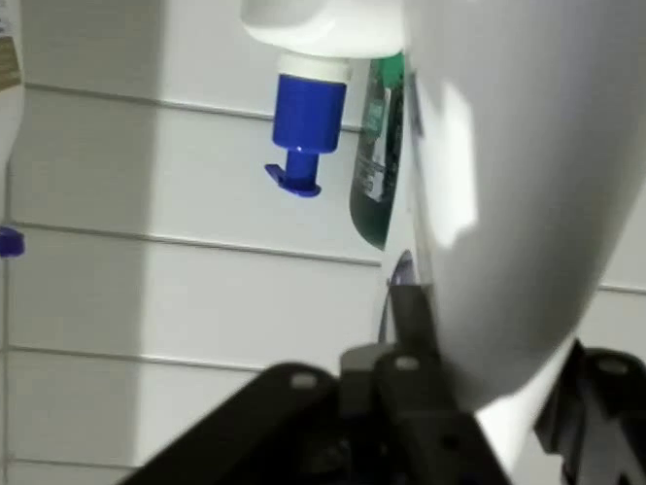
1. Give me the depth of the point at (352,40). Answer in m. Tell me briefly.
It's 0.276 meters away.
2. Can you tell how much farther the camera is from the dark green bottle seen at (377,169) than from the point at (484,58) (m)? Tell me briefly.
Something like 0.195 meters.
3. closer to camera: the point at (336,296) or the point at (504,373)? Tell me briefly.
The point at (504,373) is closer.
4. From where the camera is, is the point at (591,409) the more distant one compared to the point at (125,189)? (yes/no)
No
